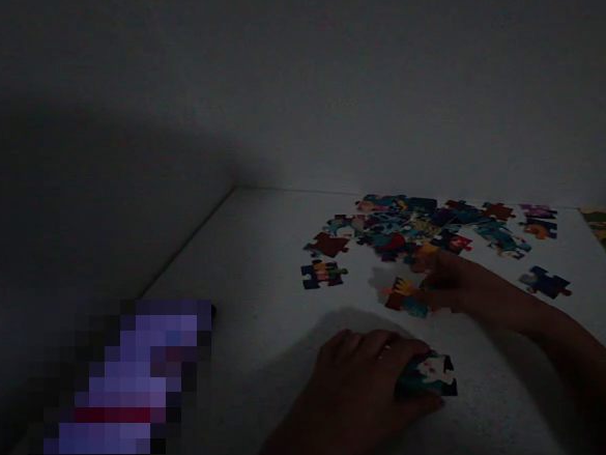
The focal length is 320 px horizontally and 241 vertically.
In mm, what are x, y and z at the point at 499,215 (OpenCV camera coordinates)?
(302, -26, 442)

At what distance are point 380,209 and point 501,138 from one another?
26.1 cm

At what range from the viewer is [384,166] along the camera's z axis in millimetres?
532

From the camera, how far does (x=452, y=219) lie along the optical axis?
445 mm

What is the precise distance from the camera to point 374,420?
0.218 m

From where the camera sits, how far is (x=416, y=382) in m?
0.260

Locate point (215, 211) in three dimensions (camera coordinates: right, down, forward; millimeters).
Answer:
(-122, -31, 540)

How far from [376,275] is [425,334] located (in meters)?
0.110

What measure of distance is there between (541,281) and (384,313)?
0.673ft

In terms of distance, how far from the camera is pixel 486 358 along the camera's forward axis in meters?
0.271

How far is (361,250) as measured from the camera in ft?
1.378

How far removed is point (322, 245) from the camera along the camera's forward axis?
43.8cm

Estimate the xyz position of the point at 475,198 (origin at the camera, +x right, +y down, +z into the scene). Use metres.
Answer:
(0.285, -0.067, 0.487)

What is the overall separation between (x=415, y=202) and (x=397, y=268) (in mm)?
171

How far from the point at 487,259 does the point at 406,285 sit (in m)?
0.142

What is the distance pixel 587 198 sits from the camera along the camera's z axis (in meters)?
0.435

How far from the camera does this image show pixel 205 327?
369 mm
